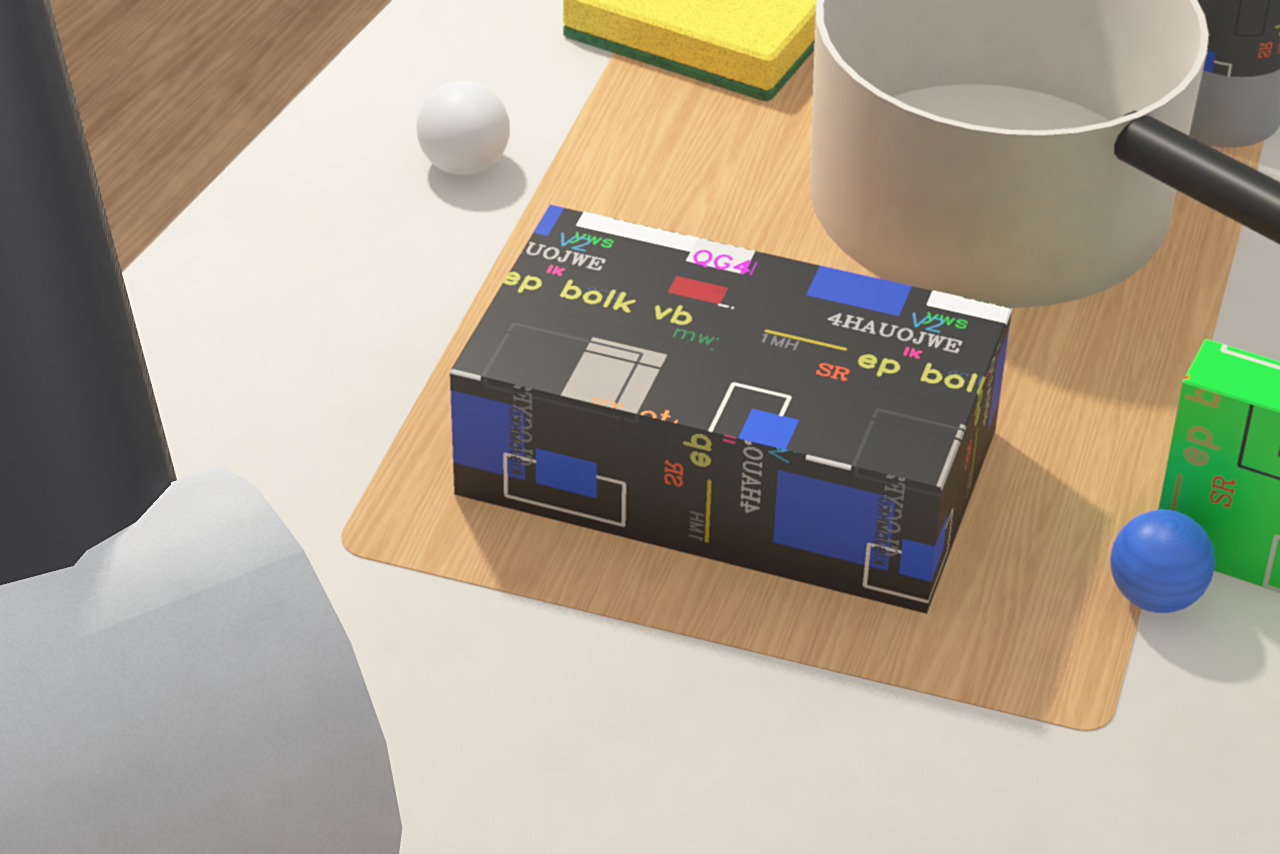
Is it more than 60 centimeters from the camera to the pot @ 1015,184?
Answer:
yes
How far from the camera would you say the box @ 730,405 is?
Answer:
about 109.8 centimeters
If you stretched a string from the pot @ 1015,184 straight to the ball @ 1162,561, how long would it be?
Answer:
about 19.6 centimeters
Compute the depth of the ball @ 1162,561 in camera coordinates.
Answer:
about 108.7 centimeters
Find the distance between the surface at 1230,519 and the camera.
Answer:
about 111.0 centimeters
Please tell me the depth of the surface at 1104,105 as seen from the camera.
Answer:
about 134.5 centimeters
